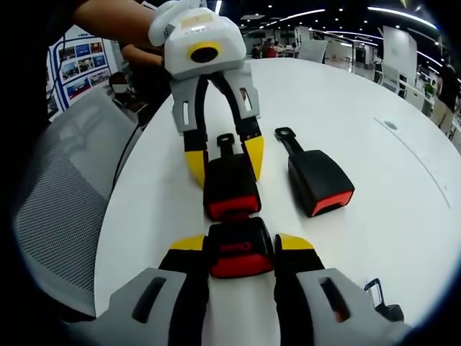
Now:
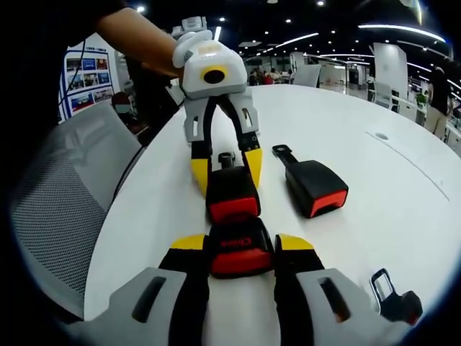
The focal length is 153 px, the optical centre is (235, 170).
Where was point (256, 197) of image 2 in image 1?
[255, 195]
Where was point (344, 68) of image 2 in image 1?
[351, 46]
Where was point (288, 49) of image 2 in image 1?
[293, 23]
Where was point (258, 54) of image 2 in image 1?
[261, 27]
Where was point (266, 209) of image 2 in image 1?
[267, 204]
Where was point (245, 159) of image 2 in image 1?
[244, 148]
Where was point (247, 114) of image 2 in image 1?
[246, 96]
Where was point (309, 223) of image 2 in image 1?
[310, 222]
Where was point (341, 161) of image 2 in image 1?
[347, 150]
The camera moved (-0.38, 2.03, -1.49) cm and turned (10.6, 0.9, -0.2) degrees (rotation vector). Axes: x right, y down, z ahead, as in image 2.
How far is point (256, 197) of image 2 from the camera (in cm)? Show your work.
In image 1: (255, 195)
Lens distortion: small
Without the rotation = (255, 195) rotated by (-10.6, -0.9, 0.2) degrees = (253, 225)
Disparity in y = 225 - 197 = 28 px
Pixels from centre = 225 - 170 = 55 px
Depth = (focal length * move down - pixels from centre * move ahead) / disparity = (153 * 2.03 - 55 * (-1.49)) / 28 = (310.59 - (-81.95)) / 28 = 392.54 / 28 = 14.0 cm
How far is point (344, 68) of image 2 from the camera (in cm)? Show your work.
In image 1: (351, 46)
Lens distortion: too large to triangulate
Depth ≈ 370.3 cm
